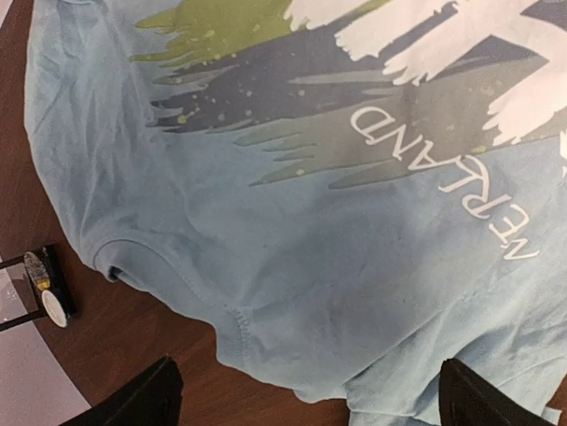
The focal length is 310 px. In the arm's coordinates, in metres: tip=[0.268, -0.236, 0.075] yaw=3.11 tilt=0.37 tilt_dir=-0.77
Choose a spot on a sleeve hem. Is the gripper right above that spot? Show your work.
Sleeve hem: at (232, 320)
Spot straight below the gripper: (332, 331)
Error right in the image ~ -0.050 m
Error up in the image ~ -0.008 m (measured in the arm's xy plane; from this camera angle, the point appears above the landing spot)
Image right, in the arm's axes = (cos(yaw), sin(yaw)) = (cos(3.11), sin(3.11)) = (-1.000, 0.032)
Image up, in the arm's axes = (-sin(yaw), cos(yaw)) = (-0.032, -1.000)
Move = error right * image right + error up * image up = -0.050 * (-1.000, 0.032) + (-0.008) * (-0.032, -1.000) = (0.050, 0.006) m
New position = tip + move = (0.268, -0.236) + (0.050, 0.006) = (0.318, -0.230) m
Length of the move = sqrt(0.050**2 + 0.006**2) = 0.050 m
Lined up (within 0.02 m)? 0.050 >= 0.02, so no
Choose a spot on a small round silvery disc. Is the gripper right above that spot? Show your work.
Small round silvery disc: at (54, 309)
Spot straight below the gripper: (332, 331)
Error right in the image ~ -0.272 m
Error up in the image ~ -0.062 m (measured in the arm's xy plane; from this camera angle, the point appears above the landing spot)
Image right, in the arm's axes = (cos(yaw), sin(yaw)) = (cos(3.11), sin(3.11)) = (-1.000, 0.032)
Image up, in the arm's axes = (-sin(yaw), cos(yaw)) = (-0.032, -1.000)
Move = error right * image right + error up * image up = -0.272 * (-1.000, 0.032) + (-0.062) * (-0.032, -1.000) = (0.274, 0.053) m
New position = tip + move = (0.268, -0.236) + (0.274, 0.053) = (0.542, -0.183) m
Length of the move = sqrt(0.274**2 + 0.053**2) = 0.279 m
Lined up (within 0.02 m)? 0.279 >= 0.02, so no
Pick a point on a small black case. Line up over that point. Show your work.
Small black case: at (47, 274)
Spot straight below the gripper: (332, 331)
Error right in the image ~ -0.271 m
Error up in the image ~ -0.025 m (measured in the arm's xy plane; from this camera angle, the point appears above the landing spot)
Image right, in the arm's axes = (cos(yaw), sin(yaw)) = (cos(3.11), sin(3.11)) = (-1.000, 0.032)
Image up, in the arm's axes = (-sin(yaw), cos(yaw)) = (-0.032, -1.000)
Move = error right * image right + error up * image up = -0.271 * (-1.000, 0.032) + (-0.025) * (-0.032, -1.000) = (0.272, 0.016) m
New position = tip + move = (0.268, -0.236) + (0.272, 0.016) = (0.540, -0.220) m
Length of the move = sqrt(0.272**2 + 0.016**2) = 0.272 m
Already lined up (within 0.02 m)? 0.272 >= 0.02, so no
